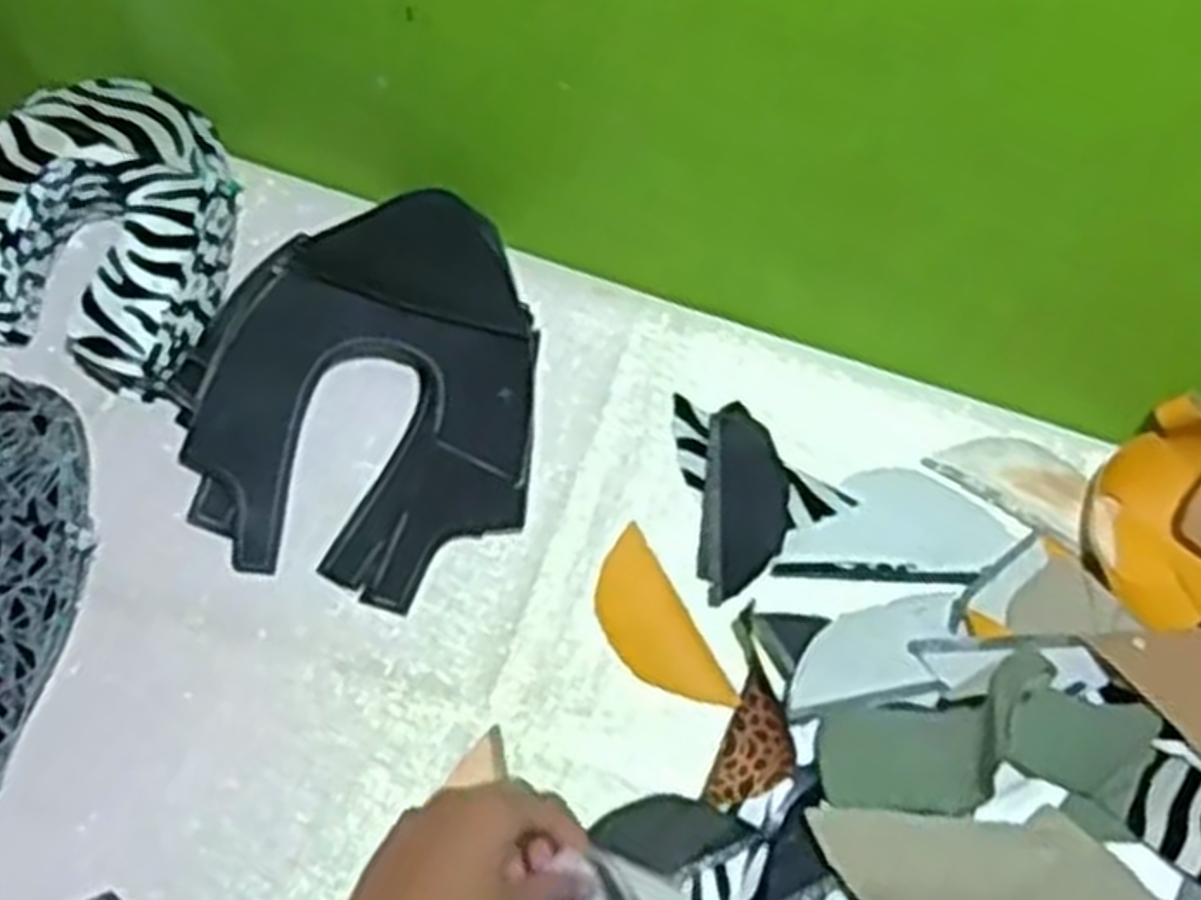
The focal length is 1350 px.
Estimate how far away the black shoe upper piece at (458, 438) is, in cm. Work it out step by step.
Edges: (404, 193), (404, 613)
Real span ≈ 23.6 cm
Apparent span = 613 - 193 = 420 px
Depth = focal length * real span / apparent span = 1350 * 23.6 / 420 = 75.9 cm
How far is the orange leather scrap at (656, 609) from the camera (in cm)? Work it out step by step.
Edges: (624, 528), (731, 708)
Real span ≈ 10.9 cm
Apparent span = sqrt((731 - 624)^2 + (708 - 528)^2) = 209 px
Depth = focal length * real span / apparent span = 1350 * 10.9 / 209 = 70.4 cm
